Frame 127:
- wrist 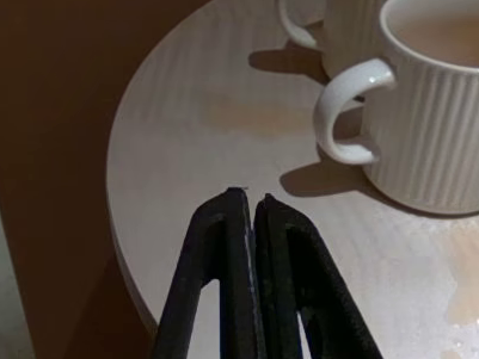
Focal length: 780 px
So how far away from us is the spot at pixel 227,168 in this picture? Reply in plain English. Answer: It's 18.7 inches away.
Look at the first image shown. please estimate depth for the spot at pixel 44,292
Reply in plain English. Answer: Around 39.0 inches.
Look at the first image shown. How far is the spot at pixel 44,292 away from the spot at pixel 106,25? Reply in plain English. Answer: Straight line: 15.6 inches.
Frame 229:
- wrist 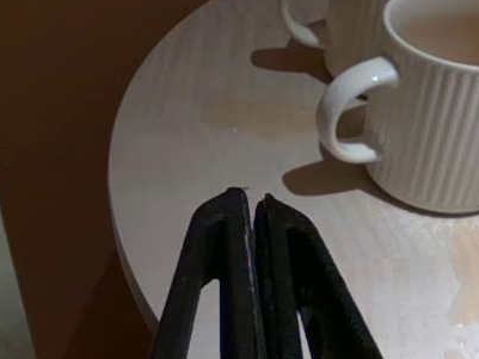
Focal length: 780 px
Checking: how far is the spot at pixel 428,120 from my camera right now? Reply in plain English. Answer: Around 16.3 inches.
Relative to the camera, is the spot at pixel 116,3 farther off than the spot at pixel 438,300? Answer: yes
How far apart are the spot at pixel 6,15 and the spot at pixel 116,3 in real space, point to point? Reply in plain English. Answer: roughly 4.1 inches
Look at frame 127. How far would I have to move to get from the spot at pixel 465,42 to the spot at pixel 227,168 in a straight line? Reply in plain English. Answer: My estimate is 6.1 inches.
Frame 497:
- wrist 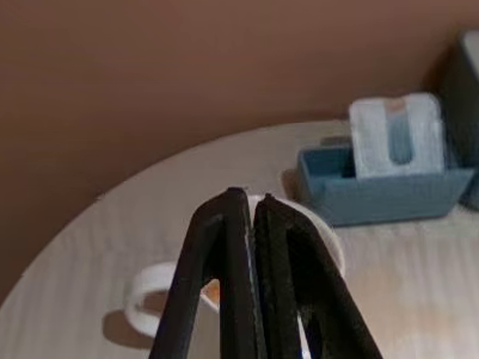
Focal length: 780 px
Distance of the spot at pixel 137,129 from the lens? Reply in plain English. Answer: About 26.0 inches from the camera.
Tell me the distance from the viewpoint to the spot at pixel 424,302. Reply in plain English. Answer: 22.2 inches from the camera.
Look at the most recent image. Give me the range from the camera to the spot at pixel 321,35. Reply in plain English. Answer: 24.5 inches or so.
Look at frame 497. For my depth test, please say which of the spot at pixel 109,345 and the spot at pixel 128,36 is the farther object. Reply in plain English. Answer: It would be the spot at pixel 128,36.
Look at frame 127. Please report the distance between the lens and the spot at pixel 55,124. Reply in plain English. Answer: Maybe 32.4 inches.
